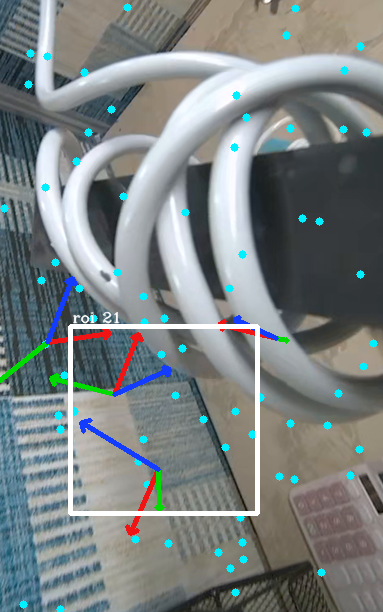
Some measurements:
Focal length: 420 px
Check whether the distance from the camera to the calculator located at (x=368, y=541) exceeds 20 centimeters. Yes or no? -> yes
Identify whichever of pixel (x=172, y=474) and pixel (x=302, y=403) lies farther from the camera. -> pixel (x=172, y=474)
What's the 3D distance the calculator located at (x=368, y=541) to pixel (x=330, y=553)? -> 4.9 centimeters
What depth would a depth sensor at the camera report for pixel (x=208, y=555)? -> 49.9 centimeters
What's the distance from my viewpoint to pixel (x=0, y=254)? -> 56.0 centimeters
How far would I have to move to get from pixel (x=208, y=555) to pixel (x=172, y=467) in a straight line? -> 9.0 centimeters
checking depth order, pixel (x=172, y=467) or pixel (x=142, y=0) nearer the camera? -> pixel (x=172, y=467)
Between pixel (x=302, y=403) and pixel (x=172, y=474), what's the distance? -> 46.8 centimeters
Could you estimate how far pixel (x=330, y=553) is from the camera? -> 48.7 centimeters
